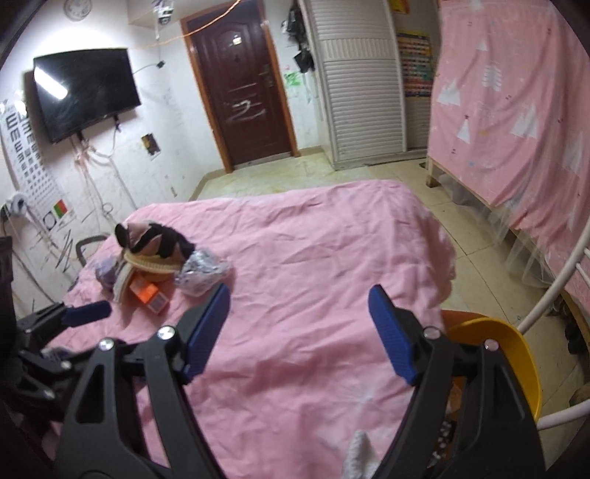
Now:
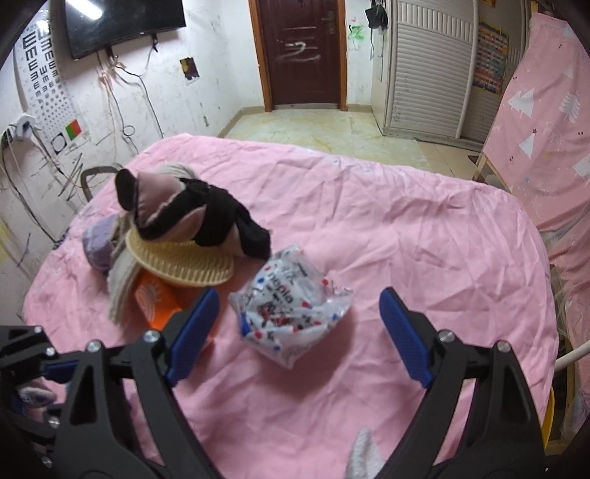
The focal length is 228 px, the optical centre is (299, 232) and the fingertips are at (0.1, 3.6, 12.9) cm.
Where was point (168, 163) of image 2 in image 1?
[142, 220]
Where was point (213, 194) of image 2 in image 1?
[164, 229]
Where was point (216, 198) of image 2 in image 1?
[166, 231]
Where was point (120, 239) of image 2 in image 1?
[120, 264]
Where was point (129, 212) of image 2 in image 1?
[124, 248]
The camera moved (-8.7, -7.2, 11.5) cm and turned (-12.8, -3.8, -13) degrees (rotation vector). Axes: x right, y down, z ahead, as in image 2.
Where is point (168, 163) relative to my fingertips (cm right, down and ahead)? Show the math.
Same point in image 1: (142, 220)
Lens distortion: too large to triangulate
Depth by eye: about 16.1 cm
Right of the camera: about -10.9 cm
Down from the camera: about -5.7 cm
Offset = (right, down, depth) - fingertips = (-10.9, -5.7, 16.1) - (0.1, 3.6, 12.9) = (-11.0, -9.3, 3.2) cm
Between the fingers? no
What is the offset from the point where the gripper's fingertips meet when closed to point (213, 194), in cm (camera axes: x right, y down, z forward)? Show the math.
Same point in image 1: (164, 229)
Lens distortion: too large to triangulate
Depth by eye: about 13.6 cm
Right of the camera: about -5.5 cm
Down from the camera: about -2.4 cm
Offset = (right, down, depth) - fingertips = (-5.5, -2.4, 13.6) - (0.1, 3.6, 12.9) = (-5.6, -6.0, 0.7) cm
Between the fingers? no
